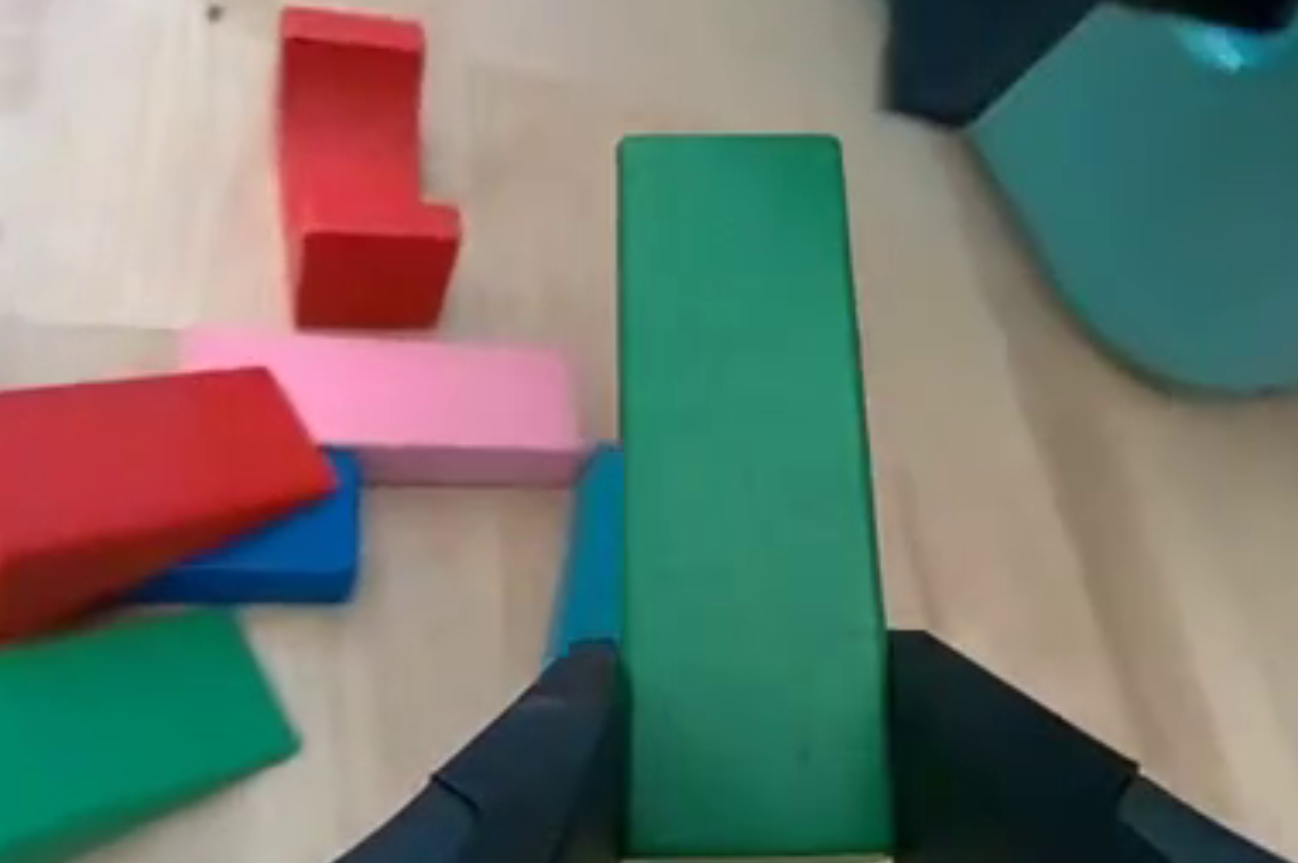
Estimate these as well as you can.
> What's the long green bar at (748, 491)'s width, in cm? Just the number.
2.4
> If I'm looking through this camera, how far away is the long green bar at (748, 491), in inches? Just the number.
4.1
